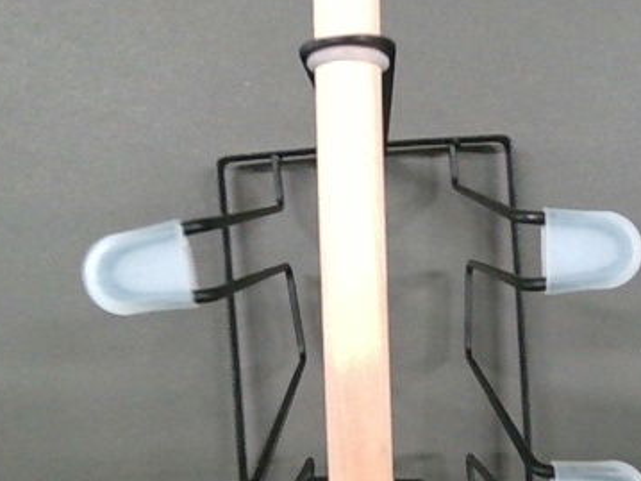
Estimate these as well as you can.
Q: Would you say the point at column 41, row 220 is behind the pale-tipped pegs at column 591, row 251, depth-wise, from the camera's view? Return a boolean.
A: True
Q: What's the z-distance of the light wooden rod at column 352, row 281 from the camera in inches? Digits only.
A: 5.4
Q: Give the depth of the point at column 152, row 215 relative to the camera. Give it in inches. Digits only.
A: 13.1
Q: Depth to the point at column 461, row 47, please. Give it in inches. Digits only.
A: 12.6
Q: At what distance from the camera does the point at column 484, row 471 appear in inches? Digits only.
A: 12.4
Q: How far away from the viewer does the point at column 200, row 84 sit in inches? Digits only.
A: 13.0
Q: Guess how far the point at column 27, row 45 is from the lens. Give it in inches. Digits only.
A: 13.2
Q: Can you tell how far the point at column 54, row 363 is from the camera in inches? Digits only.
A: 13.3
